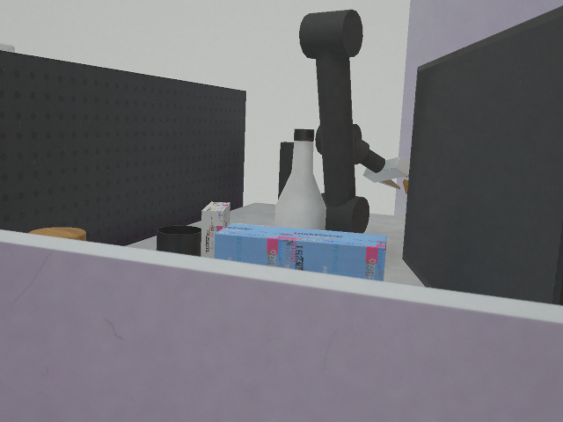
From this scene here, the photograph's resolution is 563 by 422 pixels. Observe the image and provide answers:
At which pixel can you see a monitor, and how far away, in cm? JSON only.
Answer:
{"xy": [506, 157], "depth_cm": 52.6}

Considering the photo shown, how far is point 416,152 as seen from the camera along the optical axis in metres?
0.887

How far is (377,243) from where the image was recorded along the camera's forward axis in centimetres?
51.2

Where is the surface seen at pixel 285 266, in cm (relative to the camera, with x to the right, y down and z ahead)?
(0.4, 5.3, 51.6)

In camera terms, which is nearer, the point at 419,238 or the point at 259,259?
the point at 259,259

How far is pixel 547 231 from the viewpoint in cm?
43.8

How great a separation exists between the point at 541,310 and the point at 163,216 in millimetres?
1432

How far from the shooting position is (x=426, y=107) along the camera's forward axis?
2.745 feet

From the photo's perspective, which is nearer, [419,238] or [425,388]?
[425,388]

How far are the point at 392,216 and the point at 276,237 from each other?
4.651 ft

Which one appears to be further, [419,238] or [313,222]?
[419,238]

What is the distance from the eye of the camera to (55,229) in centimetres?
76.6

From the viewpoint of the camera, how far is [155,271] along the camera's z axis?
0.230 m

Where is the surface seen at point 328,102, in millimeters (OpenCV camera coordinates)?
(84, -193, 963)

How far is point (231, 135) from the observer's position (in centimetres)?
195.1

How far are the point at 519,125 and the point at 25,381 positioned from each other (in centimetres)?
44.7

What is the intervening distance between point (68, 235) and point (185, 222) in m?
0.948

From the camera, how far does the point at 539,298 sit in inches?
17.58
